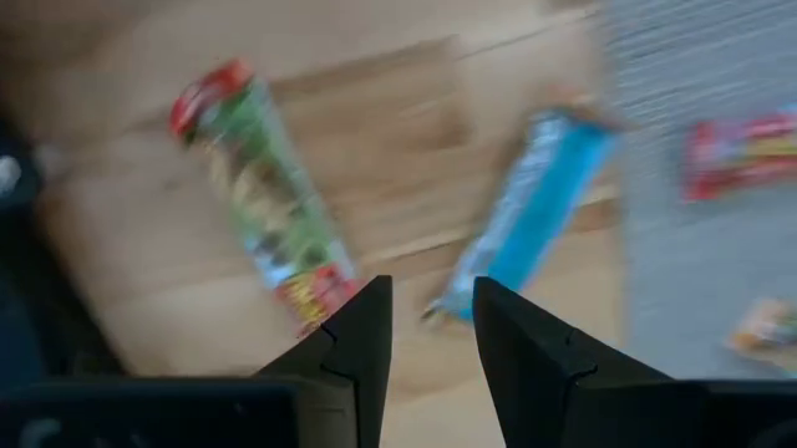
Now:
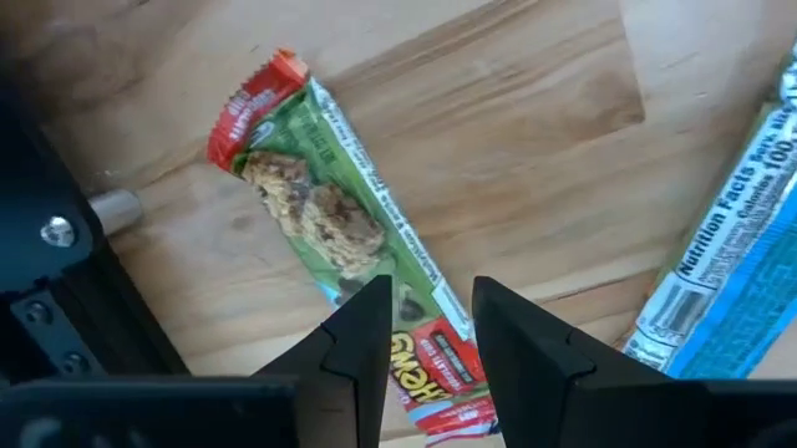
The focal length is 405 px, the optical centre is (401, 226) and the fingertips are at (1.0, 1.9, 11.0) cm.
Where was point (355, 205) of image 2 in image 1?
[281, 177]
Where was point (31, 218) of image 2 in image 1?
out of view
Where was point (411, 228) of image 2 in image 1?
[317, 198]
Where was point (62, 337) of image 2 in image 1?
out of view
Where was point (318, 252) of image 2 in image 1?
[248, 210]
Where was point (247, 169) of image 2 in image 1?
[196, 141]
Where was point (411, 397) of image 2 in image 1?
[304, 323]
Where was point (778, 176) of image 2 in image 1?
[536, 182]
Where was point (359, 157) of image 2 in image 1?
[285, 144]
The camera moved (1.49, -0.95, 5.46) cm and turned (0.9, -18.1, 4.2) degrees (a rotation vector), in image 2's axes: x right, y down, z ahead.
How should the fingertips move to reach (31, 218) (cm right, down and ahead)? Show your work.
In image 1: out of view, so can't triangulate
Estimated depth ≈ 12.6 cm
Right of the camera ≈ -11.7 cm
Down from the camera ≈ -0.3 cm
Offset = (right, down, depth) - fingertips = (-11.7, -0.3, 12.6) - (1.0, 1.9, 11.0) = (-12.7, -2.2, 1.6) cm
Is that point where the fingertips would close? no
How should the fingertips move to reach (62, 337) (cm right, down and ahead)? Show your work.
In image 1: out of view, so can't triangulate
Estimated depth ≈ 14.3 cm
Right of the camera ≈ -12.1 cm
Down from the camera ≈ 4.0 cm
Offset = (right, down, depth) - fingertips = (-12.1, 4.0, 14.3) - (1.0, 1.9, 11.0) = (-13.1, 2.1, 3.3) cm
Is that point where the fingertips would close? no
